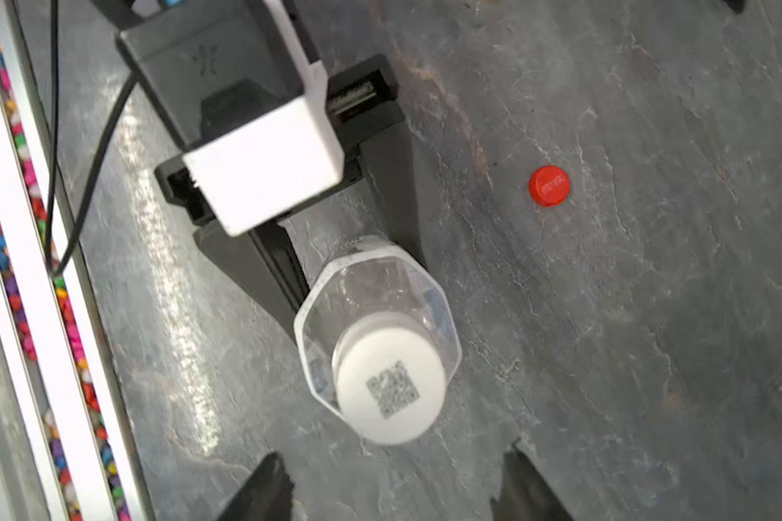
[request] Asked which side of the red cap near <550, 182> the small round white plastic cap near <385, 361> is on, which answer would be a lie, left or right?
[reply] right
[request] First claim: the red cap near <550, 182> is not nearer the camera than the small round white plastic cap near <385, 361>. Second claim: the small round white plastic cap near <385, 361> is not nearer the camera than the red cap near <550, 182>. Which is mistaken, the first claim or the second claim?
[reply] the second claim
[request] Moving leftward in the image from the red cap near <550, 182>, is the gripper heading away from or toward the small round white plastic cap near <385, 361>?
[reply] toward
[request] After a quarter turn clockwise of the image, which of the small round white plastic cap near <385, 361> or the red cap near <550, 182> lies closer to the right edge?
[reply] the red cap
